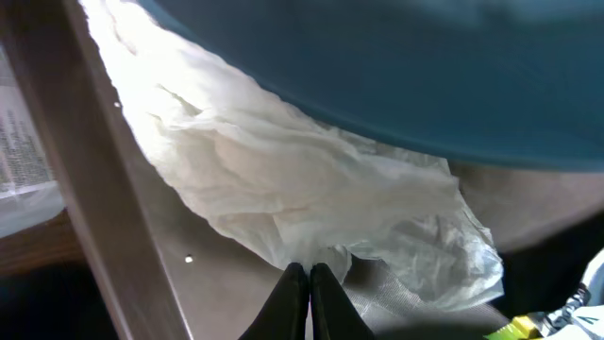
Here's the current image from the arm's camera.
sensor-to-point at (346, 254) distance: 10 cm.
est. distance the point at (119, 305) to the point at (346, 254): 8 cm.
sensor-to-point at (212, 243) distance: 11 cm.
